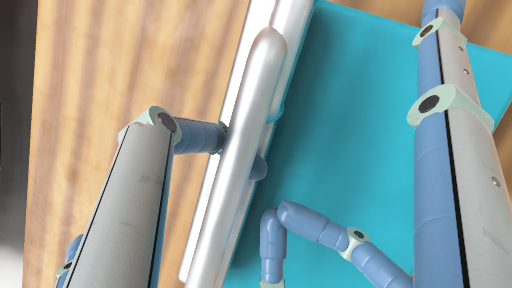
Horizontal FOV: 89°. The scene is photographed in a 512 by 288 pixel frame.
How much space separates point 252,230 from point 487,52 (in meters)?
0.194

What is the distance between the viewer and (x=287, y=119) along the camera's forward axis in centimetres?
18.2

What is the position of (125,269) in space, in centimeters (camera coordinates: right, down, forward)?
(-2.2, 2.1, 4.4)

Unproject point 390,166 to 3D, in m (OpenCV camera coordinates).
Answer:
(0.093, 0.015, 0.181)

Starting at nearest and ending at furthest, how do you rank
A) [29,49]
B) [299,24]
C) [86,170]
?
[299,24] < [86,170] < [29,49]

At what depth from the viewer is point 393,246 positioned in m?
0.195

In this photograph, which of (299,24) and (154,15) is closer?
(299,24)

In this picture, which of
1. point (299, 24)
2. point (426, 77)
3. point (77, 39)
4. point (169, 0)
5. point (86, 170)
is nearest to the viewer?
point (426, 77)

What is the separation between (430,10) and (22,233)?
2258 mm

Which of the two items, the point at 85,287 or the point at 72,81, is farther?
the point at 72,81

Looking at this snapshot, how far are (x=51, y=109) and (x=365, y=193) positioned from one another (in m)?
0.391

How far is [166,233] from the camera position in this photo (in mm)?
342

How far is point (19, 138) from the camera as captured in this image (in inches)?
58.55

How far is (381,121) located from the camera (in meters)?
0.174

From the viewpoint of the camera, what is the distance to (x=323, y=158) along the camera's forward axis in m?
0.185

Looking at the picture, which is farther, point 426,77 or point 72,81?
point 72,81

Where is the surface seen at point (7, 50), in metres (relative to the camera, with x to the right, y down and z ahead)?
(-1.305, -0.491, 1.380)

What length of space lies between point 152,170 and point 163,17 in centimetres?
27.3

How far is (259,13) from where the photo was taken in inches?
5.71

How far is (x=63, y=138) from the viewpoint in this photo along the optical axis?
1.154 ft

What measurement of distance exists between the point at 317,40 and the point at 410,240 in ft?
0.516

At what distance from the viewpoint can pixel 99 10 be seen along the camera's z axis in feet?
0.986
